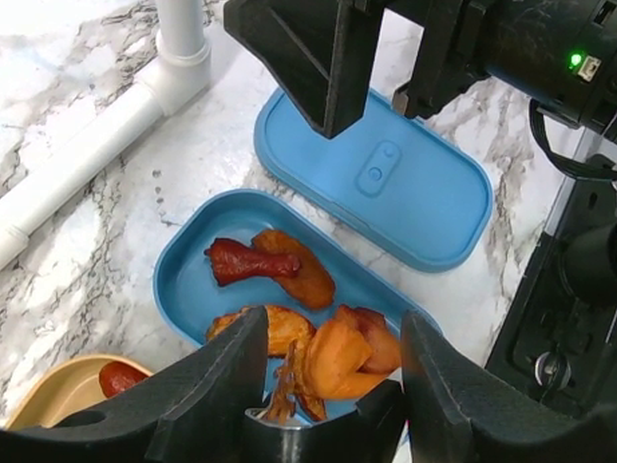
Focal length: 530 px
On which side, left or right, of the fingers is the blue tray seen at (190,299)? Left.
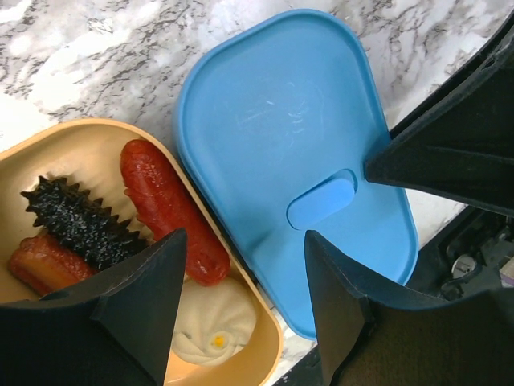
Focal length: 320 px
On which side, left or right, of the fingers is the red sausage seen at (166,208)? Left.
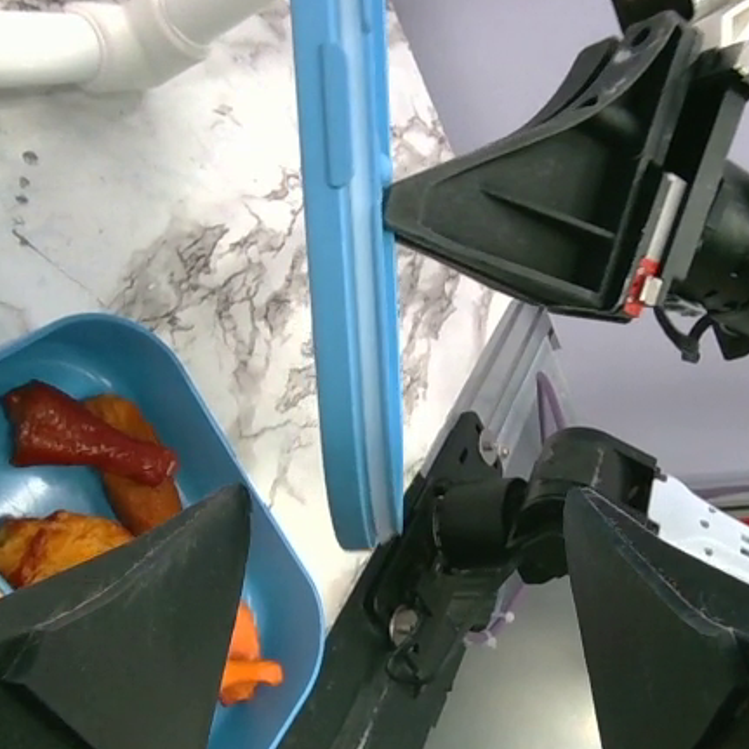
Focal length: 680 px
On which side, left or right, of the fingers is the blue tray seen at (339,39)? Left.
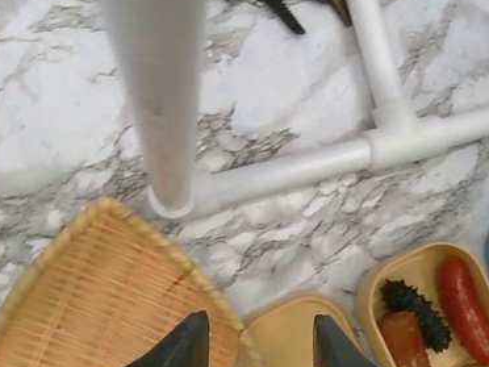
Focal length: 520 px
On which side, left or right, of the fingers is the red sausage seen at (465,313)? Right.
